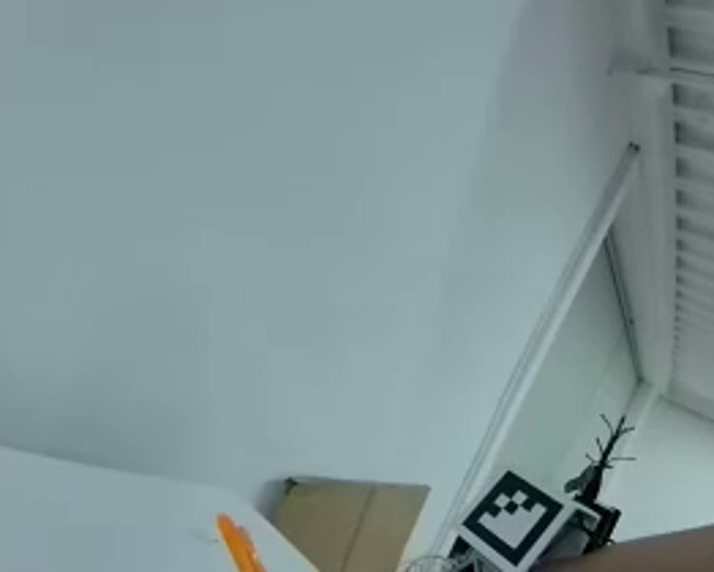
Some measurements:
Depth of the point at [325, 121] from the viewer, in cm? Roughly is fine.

roughly 78 centimeters

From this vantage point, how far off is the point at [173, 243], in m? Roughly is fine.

roughly 0.67 meters

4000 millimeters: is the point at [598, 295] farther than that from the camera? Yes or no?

no

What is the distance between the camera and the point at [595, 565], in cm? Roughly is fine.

roughly 17 centimeters

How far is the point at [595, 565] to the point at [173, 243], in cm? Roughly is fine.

roughly 68 centimeters

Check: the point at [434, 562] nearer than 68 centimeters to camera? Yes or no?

no

